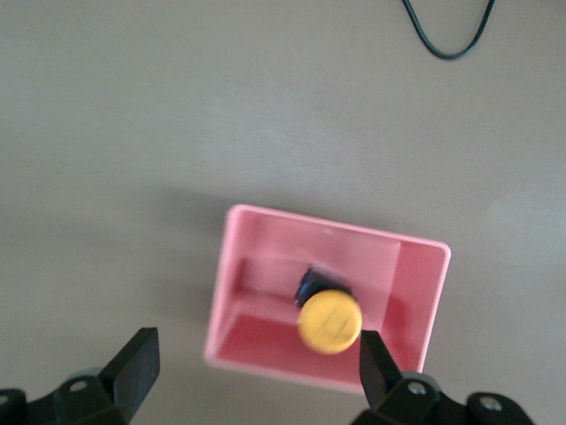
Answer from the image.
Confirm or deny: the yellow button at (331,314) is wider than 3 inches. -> no
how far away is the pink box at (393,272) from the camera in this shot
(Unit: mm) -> About 289 millimetres.
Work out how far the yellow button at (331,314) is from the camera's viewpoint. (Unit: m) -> 0.211 metres or so.
